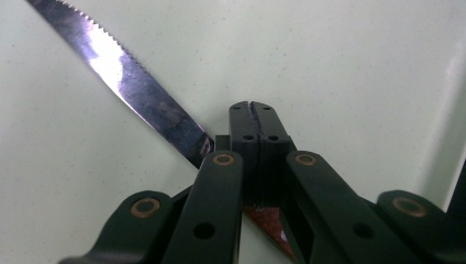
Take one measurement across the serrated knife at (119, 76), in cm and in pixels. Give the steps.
True span ≈ 1.5 cm
Endpoints: (109, 87), (135, 61)
Apparent span = √((135 - 109)² + (87 - 61)²) = 37 px
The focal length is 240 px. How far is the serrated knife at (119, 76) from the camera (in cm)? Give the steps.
Distance from the camera = focal length · true span / apparent span = 240 · 1.5 / 37 = 9.7 cm
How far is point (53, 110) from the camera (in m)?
0.090
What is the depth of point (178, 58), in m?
0.100
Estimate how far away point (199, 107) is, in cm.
10.2
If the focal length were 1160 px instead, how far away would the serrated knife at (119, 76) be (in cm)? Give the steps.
Distance from the camera = focal length · true span / apparent span = 1160 · 1.5 / 37 = 47.0 cm
